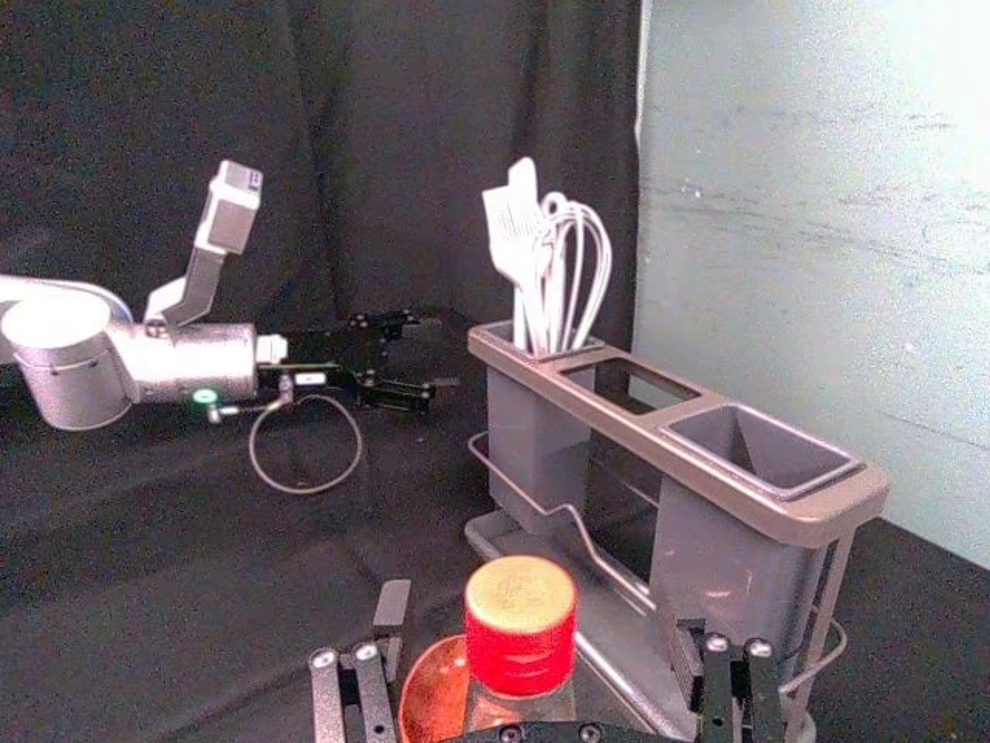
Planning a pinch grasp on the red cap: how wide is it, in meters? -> Close to 0.028 meters.
